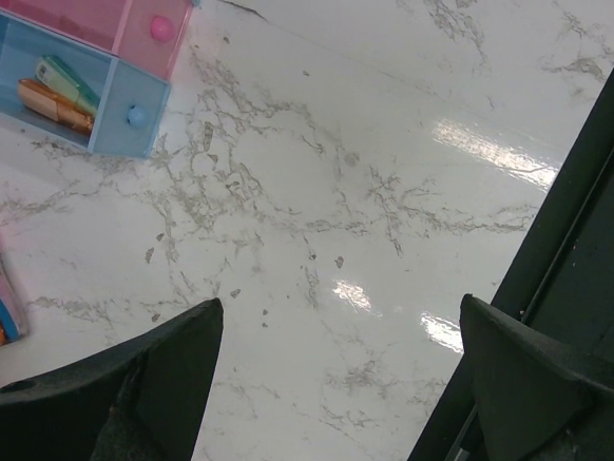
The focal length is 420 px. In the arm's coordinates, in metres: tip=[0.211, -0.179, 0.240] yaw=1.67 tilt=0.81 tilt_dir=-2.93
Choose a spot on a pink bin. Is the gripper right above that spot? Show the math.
Pink bin: at (141, 32)
Where the gripper would land: (373, 256)
Offset right in the image ≈ -0.177 m
Offset up in the image ≈ 0.180 m
Image right, in the arm's axes = (cos(yaw), sin(yaw)) = (cos(1.67), sin(1.67)) = (-0.099, 0.995)
Image up, in the arm's axes = (-sin(yaw), cos(yaw)) = (-0.995, -0.099)
Move = offset right × image right + offset up × image up = -0.177 × (-0.099, 0.995) + 0.180 × (-0.995, -0.099) = (-0.162, -0.194) m
Goal = tip + move = (0.211, -0.179) + (-0.162, -0.194) = (0.049, -0.373) m
Distance to move = √((-0.162)² + (-0.194)²) = 0.253 m
Lined up (within 0.02 m)? 0.253 ≥ 0.02, so no
